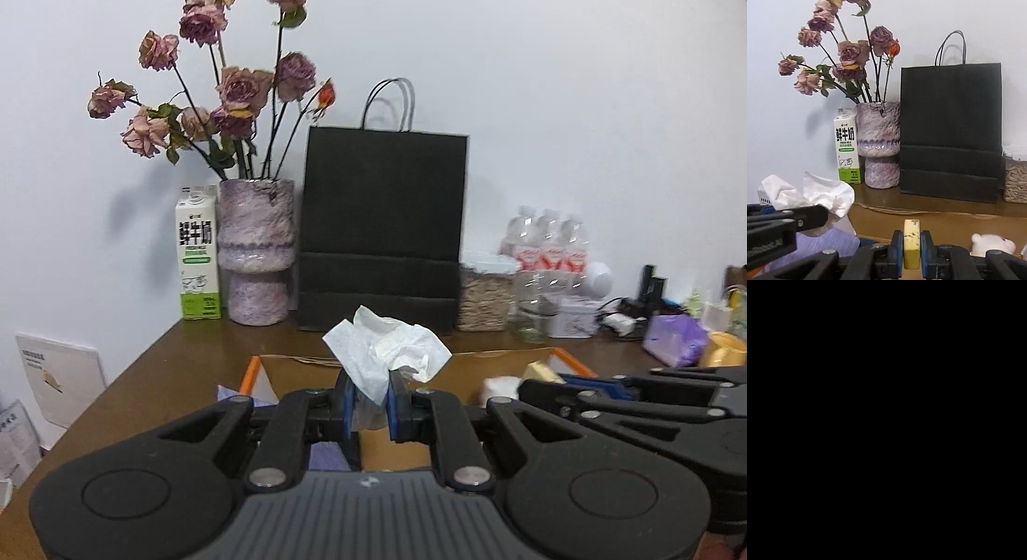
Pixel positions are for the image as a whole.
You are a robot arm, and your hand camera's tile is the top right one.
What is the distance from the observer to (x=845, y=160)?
69.9 centimetres

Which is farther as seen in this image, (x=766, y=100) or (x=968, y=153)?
(x=766, y=100)

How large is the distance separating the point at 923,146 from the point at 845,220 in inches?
10.88

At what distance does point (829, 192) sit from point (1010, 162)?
0.431m

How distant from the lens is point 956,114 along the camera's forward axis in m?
0.513

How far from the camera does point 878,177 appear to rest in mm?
640

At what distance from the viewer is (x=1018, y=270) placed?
0.203ft

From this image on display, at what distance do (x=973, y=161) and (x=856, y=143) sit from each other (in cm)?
34.7

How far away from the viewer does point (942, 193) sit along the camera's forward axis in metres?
0.545

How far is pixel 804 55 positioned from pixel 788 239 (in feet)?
2.950

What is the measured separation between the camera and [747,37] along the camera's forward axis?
1055mm

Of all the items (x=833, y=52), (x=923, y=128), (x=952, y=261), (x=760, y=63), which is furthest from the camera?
(x=760, y=63)

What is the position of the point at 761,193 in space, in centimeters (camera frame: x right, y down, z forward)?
(-75.8, 28.1, 118.1)

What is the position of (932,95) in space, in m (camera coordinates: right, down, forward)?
(0.107, -0.111, 0.539)

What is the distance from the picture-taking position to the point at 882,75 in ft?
2.120

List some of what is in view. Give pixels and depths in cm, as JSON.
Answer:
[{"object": "tissue", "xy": [810, 193], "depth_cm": 18.9}, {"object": "plush toy", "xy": [992, 242], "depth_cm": 25.6}, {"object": "small yellow eraser-like block", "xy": [912, 244], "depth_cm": 11.0}, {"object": "purple cloth", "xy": [831, 242], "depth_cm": 28.6}]

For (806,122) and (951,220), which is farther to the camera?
(806,122)

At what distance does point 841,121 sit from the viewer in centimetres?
68.7
